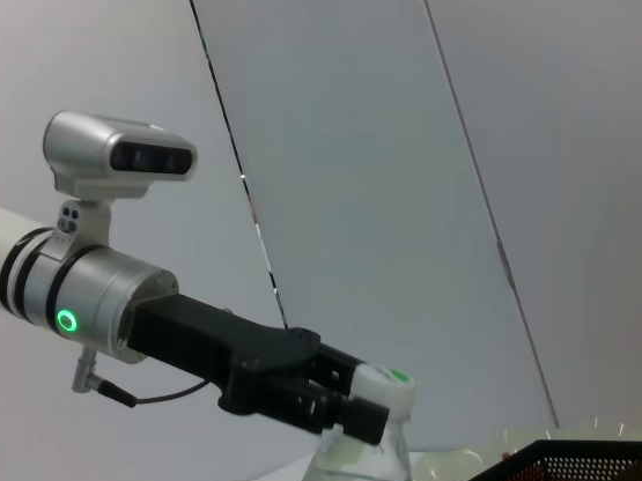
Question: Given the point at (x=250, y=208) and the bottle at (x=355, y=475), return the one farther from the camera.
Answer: point at (x=250, y=208)

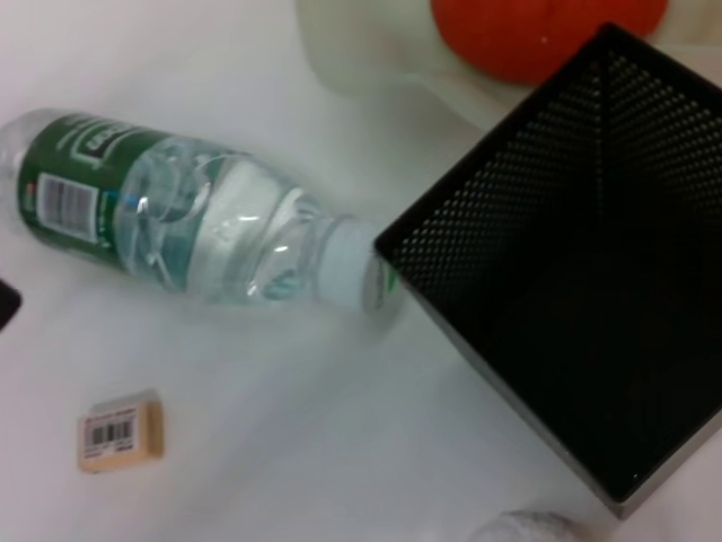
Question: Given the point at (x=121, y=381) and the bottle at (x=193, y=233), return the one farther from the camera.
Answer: point at (x=121, y=381)

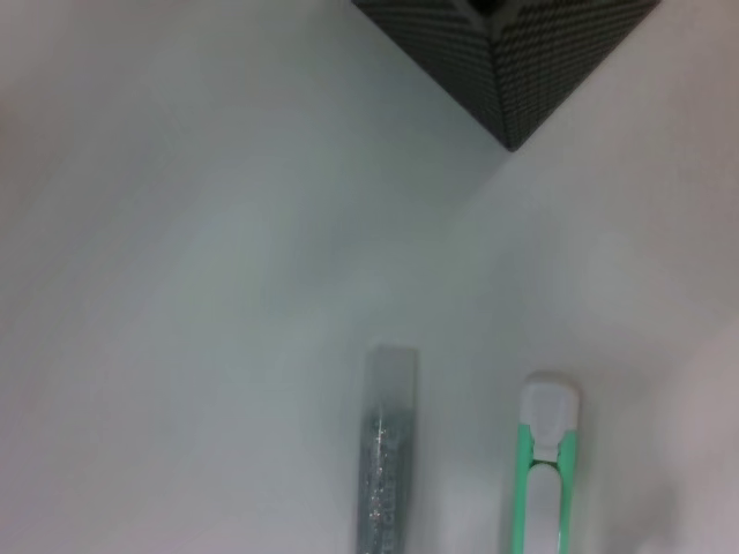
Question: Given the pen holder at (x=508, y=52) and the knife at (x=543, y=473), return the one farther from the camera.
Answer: knife

